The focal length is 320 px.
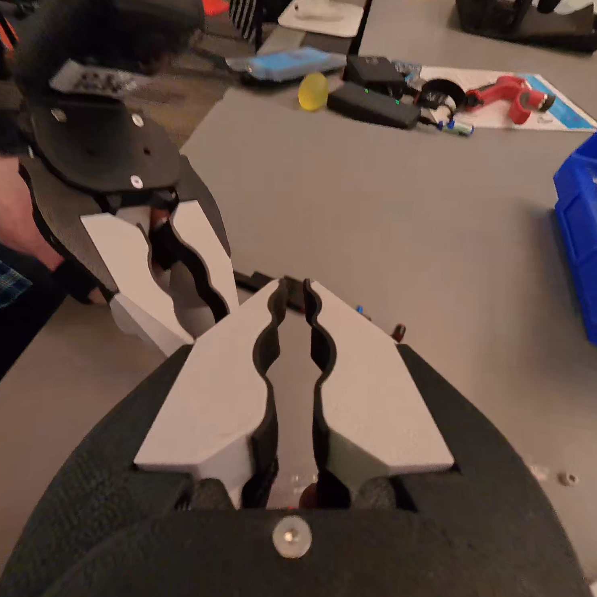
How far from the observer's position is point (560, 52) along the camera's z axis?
75.8 cm

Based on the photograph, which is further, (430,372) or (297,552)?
(430,372)

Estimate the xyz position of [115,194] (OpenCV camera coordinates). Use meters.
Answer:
(-0.095, -0.054, 0.170)

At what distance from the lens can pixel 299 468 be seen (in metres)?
0.188

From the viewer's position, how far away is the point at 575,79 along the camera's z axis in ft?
2.185

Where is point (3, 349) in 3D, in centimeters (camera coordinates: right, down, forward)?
(-27.2, 4.8, 29.5)

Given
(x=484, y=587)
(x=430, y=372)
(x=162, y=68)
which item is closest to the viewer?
(x=484, y=587)

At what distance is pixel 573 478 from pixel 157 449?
0.252m

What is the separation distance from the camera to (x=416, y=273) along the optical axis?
0.293m

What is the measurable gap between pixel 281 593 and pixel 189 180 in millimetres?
212

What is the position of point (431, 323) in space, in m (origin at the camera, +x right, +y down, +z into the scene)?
(0.108, 0.021, 0.261)

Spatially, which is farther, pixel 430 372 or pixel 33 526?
pixel 430 372

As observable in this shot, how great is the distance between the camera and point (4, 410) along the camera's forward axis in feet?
0.634

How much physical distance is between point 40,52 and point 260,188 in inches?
8.50

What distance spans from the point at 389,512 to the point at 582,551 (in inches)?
8.58

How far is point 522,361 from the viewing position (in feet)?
0.808

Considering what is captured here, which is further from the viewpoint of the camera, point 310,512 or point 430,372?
point 430,372

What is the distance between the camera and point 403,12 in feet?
2.763

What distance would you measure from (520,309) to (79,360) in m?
0.345

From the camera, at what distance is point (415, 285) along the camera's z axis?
0.283m

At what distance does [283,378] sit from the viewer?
222mm

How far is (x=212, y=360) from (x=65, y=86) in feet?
0.533

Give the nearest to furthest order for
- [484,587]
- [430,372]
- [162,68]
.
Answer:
[484,587] < [430,372] < [162,68]
